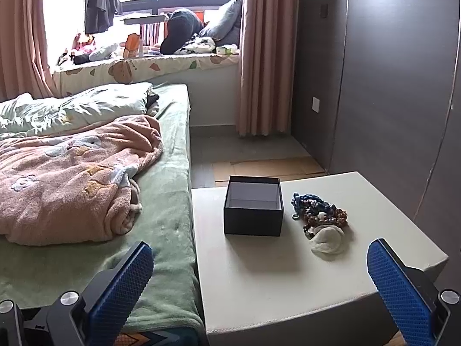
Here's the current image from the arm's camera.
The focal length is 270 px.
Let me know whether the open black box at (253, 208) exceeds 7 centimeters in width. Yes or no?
Yes.
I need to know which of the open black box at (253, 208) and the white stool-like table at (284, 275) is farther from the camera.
The open black box.
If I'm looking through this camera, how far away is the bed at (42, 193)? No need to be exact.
Approximately 41 centimeters.
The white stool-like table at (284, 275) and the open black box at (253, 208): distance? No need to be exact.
Approximately 13 centimeters.
